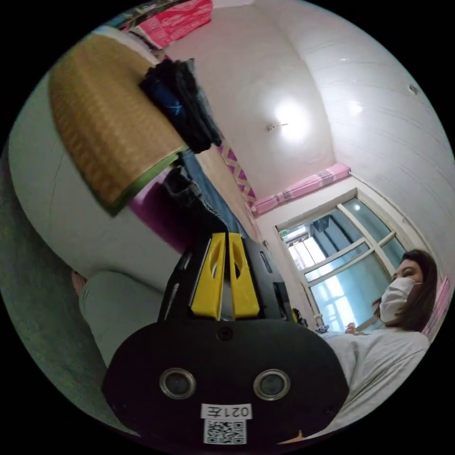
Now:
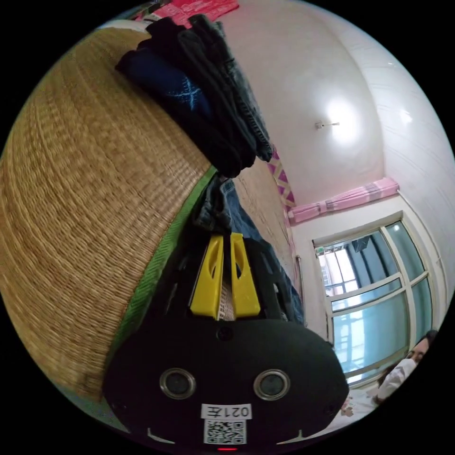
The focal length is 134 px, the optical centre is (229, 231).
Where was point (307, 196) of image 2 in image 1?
[265, 190]
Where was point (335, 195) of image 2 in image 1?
[290, 185]
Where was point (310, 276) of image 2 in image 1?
[280, 257]
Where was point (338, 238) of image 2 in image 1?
[299, 220]
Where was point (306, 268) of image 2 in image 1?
[274, 249]
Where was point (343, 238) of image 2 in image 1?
[304, 220]
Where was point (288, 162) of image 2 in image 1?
[245, 162]
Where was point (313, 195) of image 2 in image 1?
[271, 189]
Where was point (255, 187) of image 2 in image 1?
[215, 174]
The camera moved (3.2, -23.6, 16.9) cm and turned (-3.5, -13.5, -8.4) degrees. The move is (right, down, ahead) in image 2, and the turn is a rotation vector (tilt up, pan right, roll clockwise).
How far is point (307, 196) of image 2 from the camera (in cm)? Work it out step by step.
Same point in image 1: (265, 190)
Lens distortion: too large to triangulate
Depth ~ 259.2 cm
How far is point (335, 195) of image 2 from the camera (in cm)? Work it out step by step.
Same point in image 1: (290, 185)
Lens distortion: too large to triangulate
Depth ~ 235.8 cm
